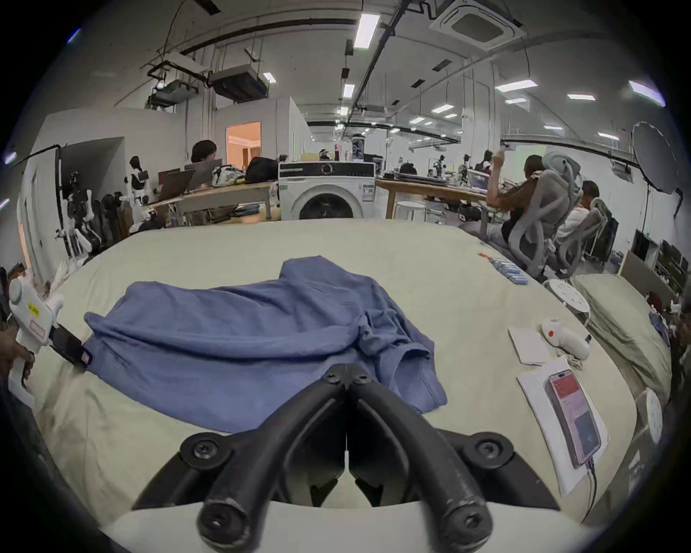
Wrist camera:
Is the surface at (x=325, y=161) at less than 2400mm from the camera? True or false? true
In this picture, how far from the camera is the surface at (x=366, y=125) (millimetres)? Digits only. 6336
Check whether the distance from the camera to the shirt at (x=243, y=344) exceeds 170mm. True or false? true
